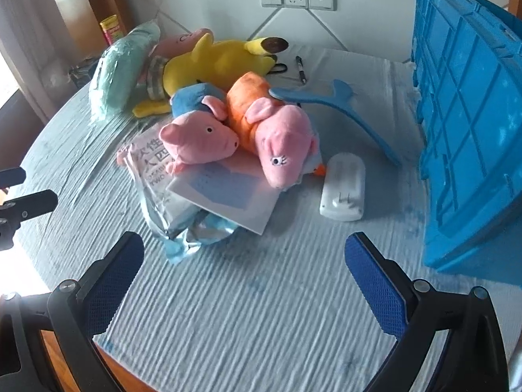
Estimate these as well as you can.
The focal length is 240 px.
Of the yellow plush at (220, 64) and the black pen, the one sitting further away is the black pen.
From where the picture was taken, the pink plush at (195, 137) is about thirty-six centimetres away.
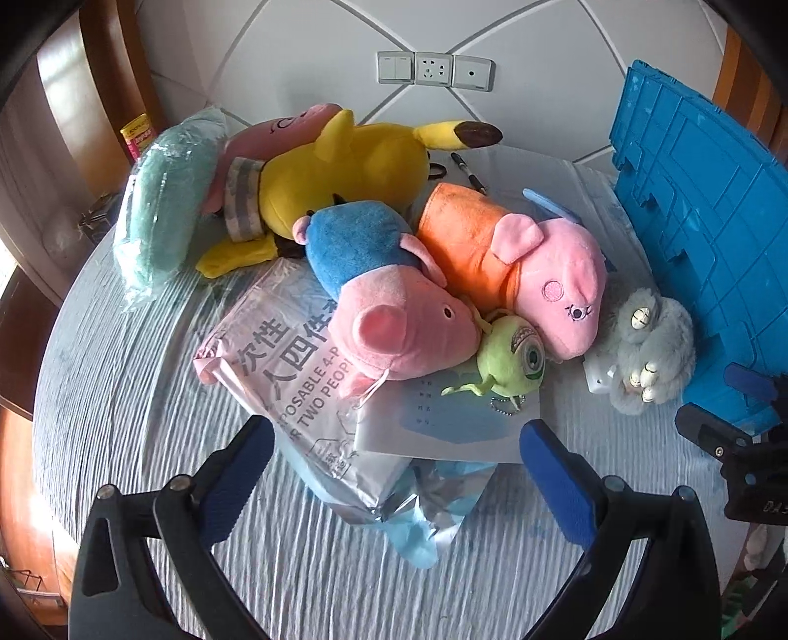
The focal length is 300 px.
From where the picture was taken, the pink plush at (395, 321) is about twenty centimetres away.
